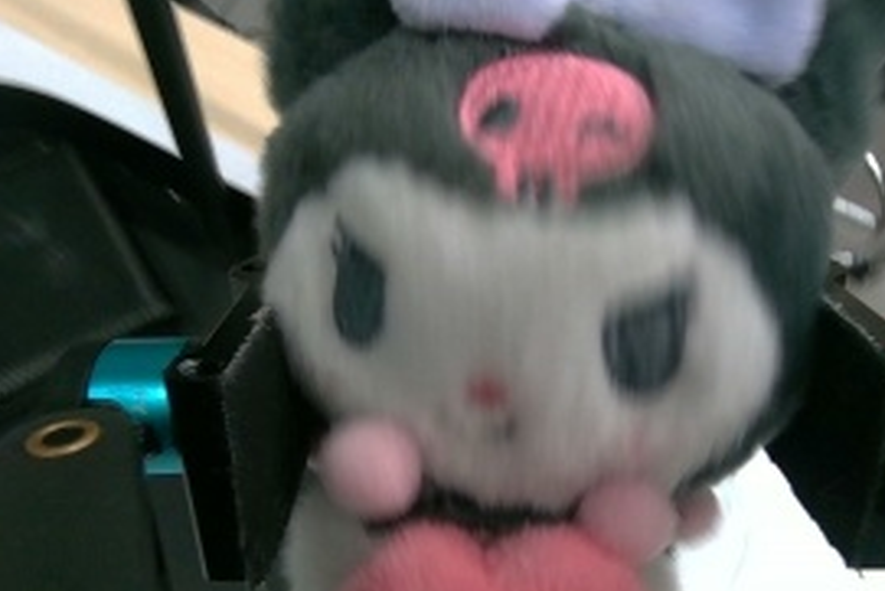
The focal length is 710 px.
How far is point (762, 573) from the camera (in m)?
0.27
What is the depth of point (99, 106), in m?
0.33
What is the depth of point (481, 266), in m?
0.08
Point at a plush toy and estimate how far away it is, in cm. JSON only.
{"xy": [566, 145], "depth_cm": 7.8}
